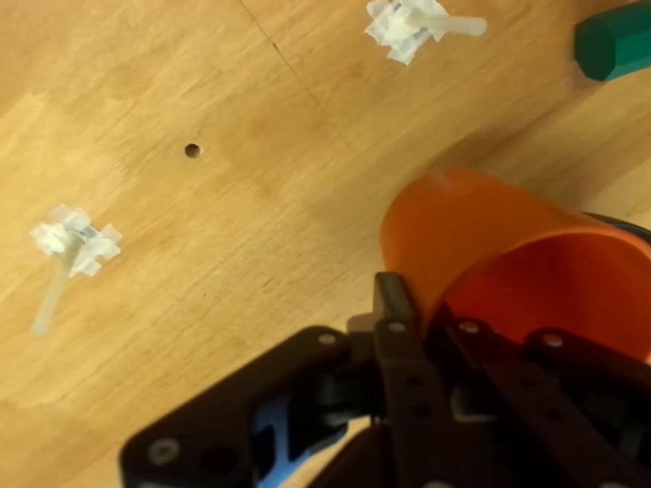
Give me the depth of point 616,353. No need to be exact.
~5 in
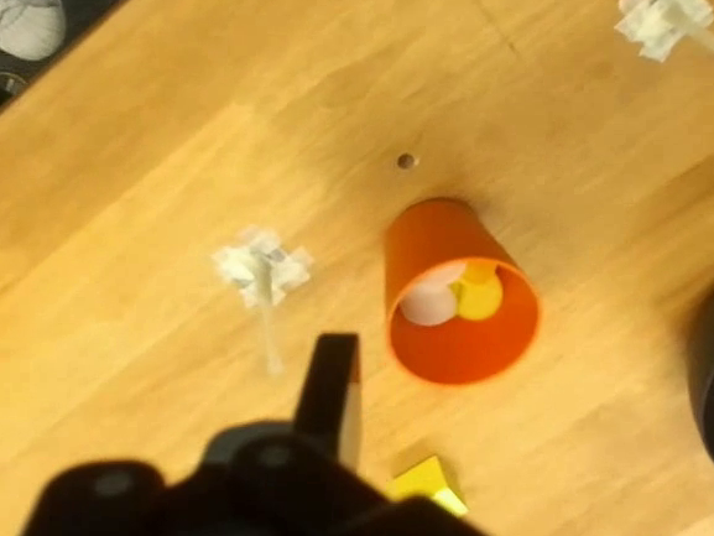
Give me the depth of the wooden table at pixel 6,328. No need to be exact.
~20 in
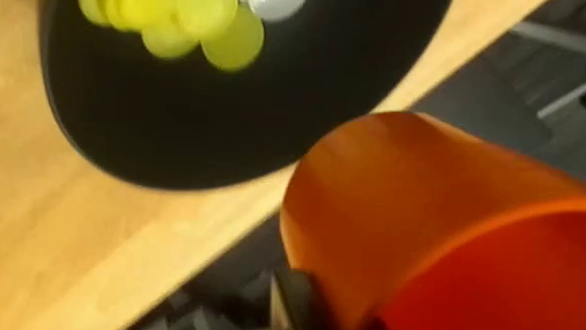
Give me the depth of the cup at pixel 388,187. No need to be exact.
~6 in
